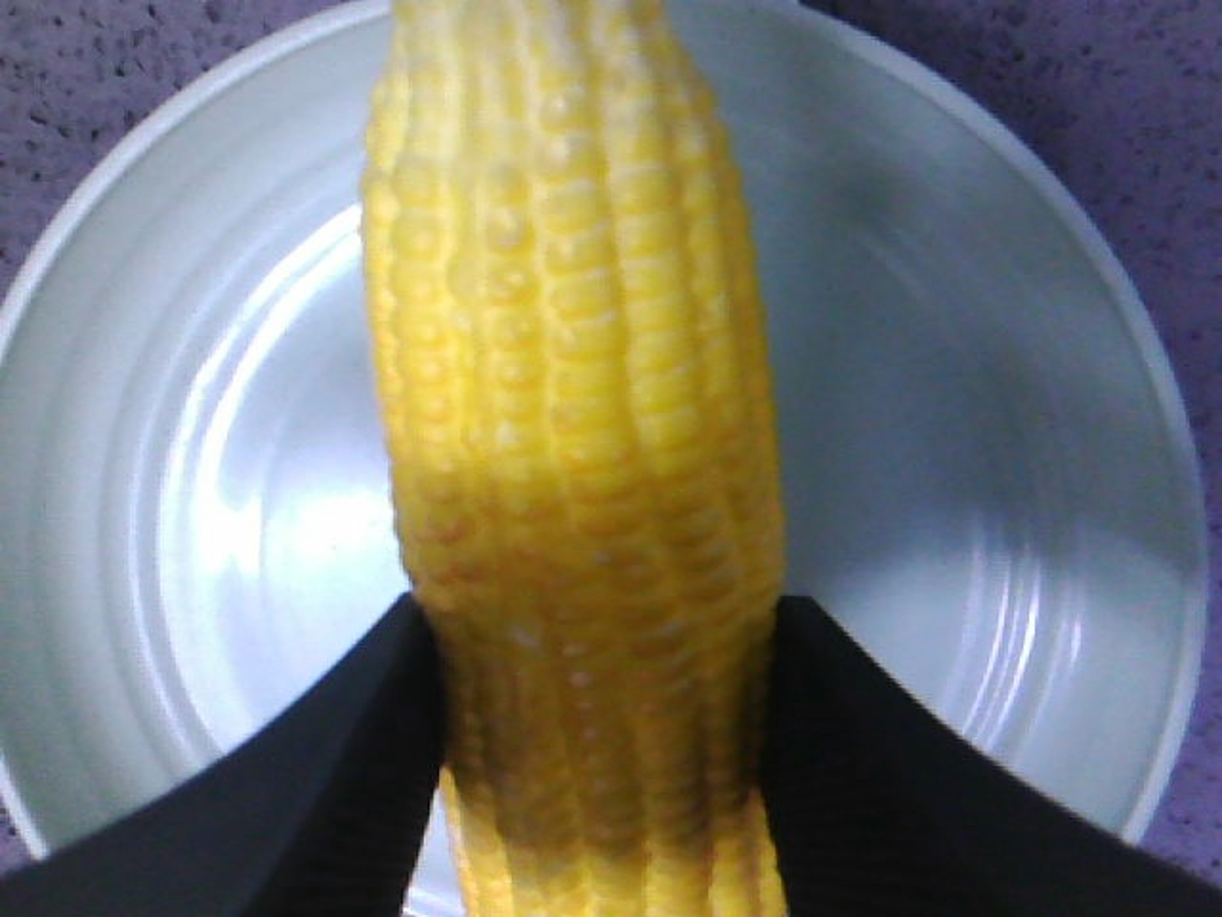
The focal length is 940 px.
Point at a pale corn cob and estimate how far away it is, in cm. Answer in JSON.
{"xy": [566, 316], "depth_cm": 8.8}
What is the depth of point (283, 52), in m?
0.14
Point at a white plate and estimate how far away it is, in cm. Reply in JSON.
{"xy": [990, 472], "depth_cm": 16.3}
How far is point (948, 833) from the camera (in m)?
0.07
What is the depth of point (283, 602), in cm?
17.0
